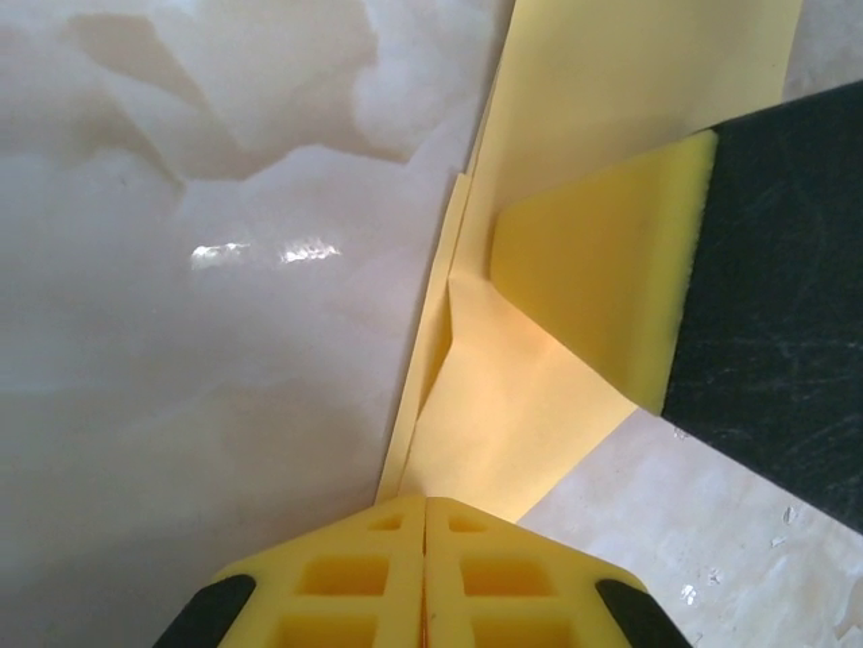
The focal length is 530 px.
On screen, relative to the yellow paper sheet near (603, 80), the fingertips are lower.
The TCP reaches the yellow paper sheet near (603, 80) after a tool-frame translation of 1.4 inches to the right, 2.8 inches up and 2.0 inches forward.
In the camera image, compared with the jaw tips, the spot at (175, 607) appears lower.
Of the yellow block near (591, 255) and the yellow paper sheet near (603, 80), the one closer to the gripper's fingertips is the yellow block.
